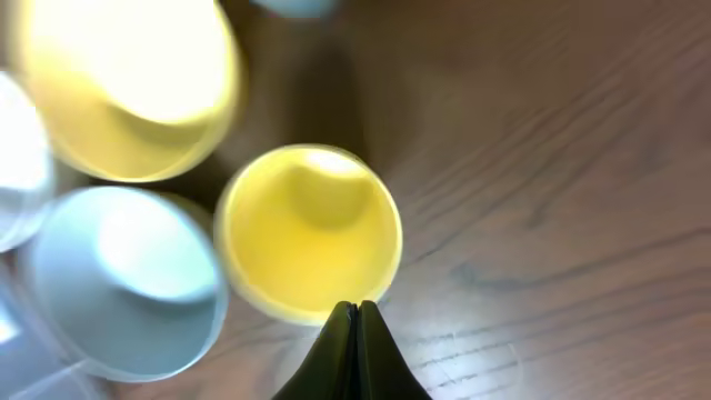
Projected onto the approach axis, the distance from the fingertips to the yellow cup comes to 129mm.
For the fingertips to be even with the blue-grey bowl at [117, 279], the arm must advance 136mm.
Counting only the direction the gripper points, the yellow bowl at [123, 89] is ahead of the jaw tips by 165mm.
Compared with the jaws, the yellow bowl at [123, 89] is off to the left.
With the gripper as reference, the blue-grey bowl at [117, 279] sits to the left.
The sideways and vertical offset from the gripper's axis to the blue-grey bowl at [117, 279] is 169mm left and 88mm down.
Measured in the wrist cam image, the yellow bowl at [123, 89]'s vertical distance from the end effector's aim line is 40mm up.
